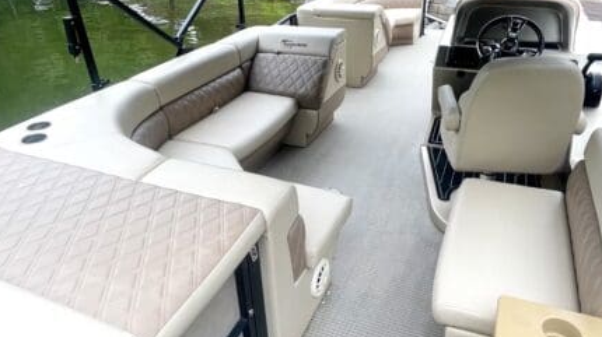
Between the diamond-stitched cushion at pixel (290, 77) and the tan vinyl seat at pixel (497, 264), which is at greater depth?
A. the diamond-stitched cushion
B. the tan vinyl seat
A
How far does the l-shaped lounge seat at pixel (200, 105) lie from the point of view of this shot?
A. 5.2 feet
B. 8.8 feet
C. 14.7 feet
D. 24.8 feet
B
